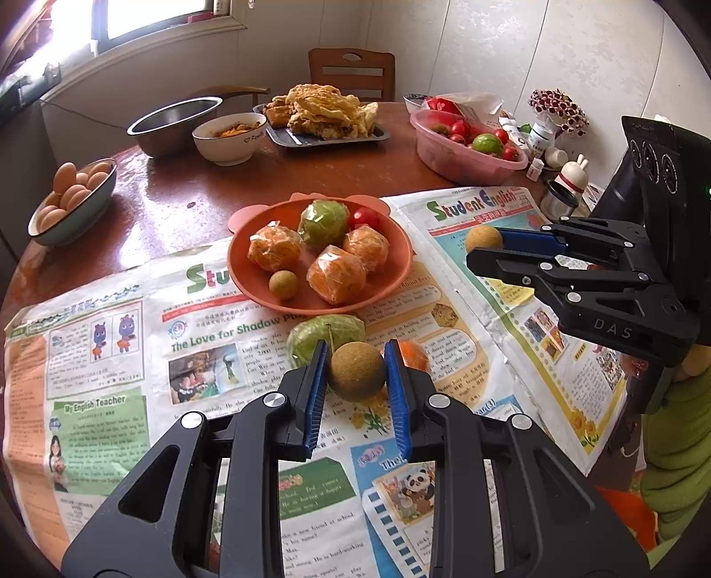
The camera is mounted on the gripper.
> Between the point at (451,304) and the point at (302,507), what's closest to the camera?
the point at (302,507)
> I want to know how far the point at (485,243) is from the camera. (in cm)
roughly 15.1 cm
> Camera distance of the point at (131,234) (cm)?
roughly 24.4 cm
> So how far away from us is the point at (470,194) in this picture (cm)?
roughly 34.3 cm
> Tell me the distance between the camera and the point at (499,313). (in cm)
roughly 23.6 cm
> Along the viewing direction, how far away is the point at (235,307) (cm)?
roughly 20.5 cm
